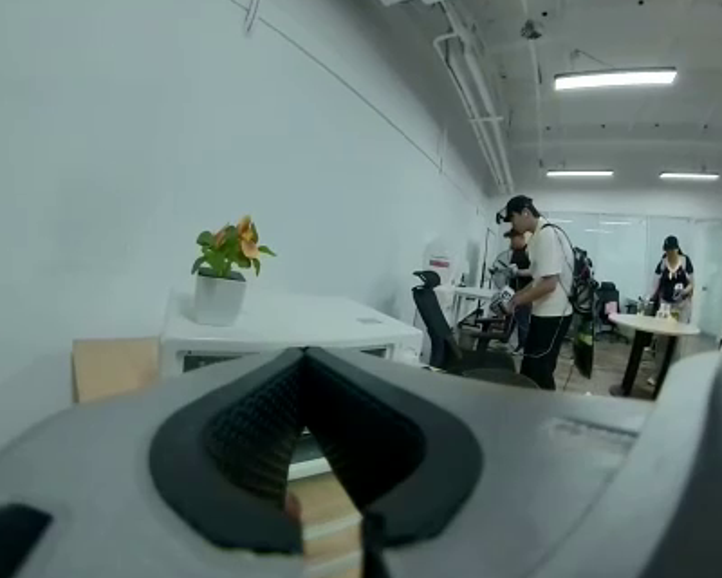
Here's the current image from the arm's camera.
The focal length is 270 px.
<question>whether the spot at (509, 18) is farther from the viewer than the oven near (289, 322)
(Y/N)</question>
<answer>Y</answer>
<question>whether the spot at (372, 280) is farther from the viewer than the spot at (316, 192)
(Y/N)</question>
<answer>Y</answer>
<question>whether the spot at (455, 293) is farther from the viewer than the spot at (410, 83)
(Y/N)</question>
<answer>Y</answer>
<question>whether the spot at (213, 64) is farther from the viewer than the spot at (316, 176)
(Y/N)</question>
<answer>N</answer>
